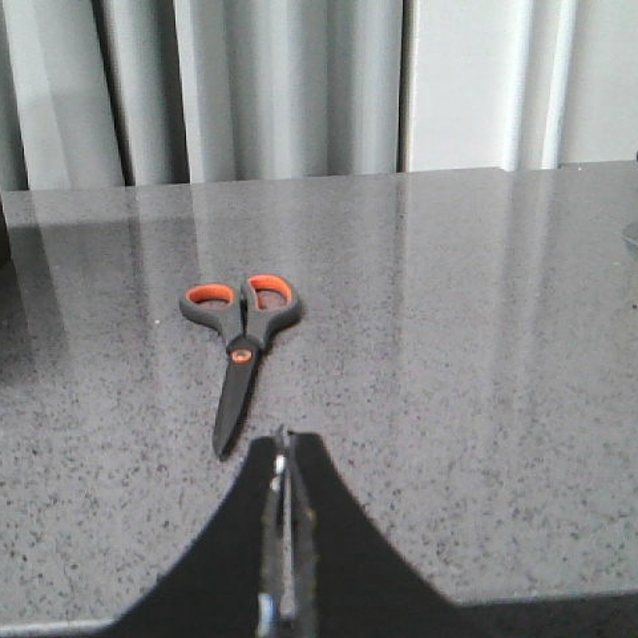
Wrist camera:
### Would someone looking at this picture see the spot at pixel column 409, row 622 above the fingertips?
No.

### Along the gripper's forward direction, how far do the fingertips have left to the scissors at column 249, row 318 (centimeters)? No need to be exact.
Roughly 27 cm.

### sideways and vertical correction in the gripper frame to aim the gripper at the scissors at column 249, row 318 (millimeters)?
Move the gripper 19 mm left and 77 mm down.

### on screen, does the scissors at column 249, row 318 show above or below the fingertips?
The scissors at column 249, row 318 appears above the fingertips in the image.

